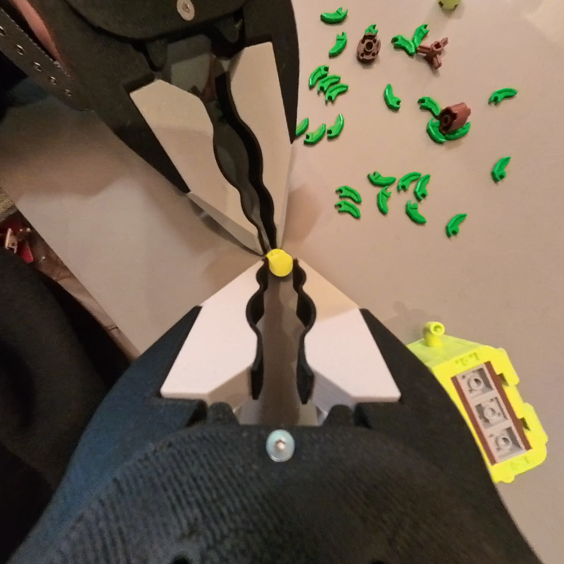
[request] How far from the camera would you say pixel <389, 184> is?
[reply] 16.9 cm
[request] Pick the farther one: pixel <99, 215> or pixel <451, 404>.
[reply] pixel <99, 215>
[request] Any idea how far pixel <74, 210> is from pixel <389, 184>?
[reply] 23.1 cm
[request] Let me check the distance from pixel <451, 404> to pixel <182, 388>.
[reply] 7.2 cm
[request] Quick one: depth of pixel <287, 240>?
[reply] 17.0 cm
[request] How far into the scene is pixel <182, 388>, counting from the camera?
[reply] 6.5 cm
